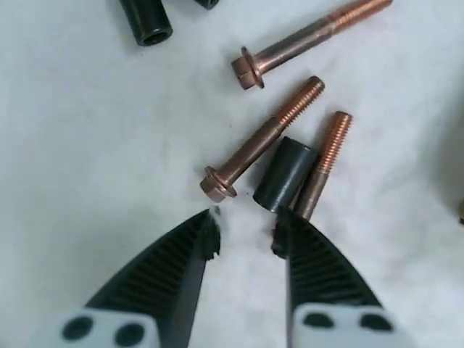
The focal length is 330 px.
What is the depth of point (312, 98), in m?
0.155
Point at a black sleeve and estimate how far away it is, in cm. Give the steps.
Location: (284, 173)
Opposite edges: (267, 210), (301, 143)
Apparent span = sqrt((301 - 267)^2 + (210 - 143)^2) = 75 px
True span ≈ 3.5 cm
Depth = focal length * true span / apparent span = 330 * 3.5 / 75 = 15.4 cm
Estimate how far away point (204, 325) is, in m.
0.182
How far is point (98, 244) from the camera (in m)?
0.185
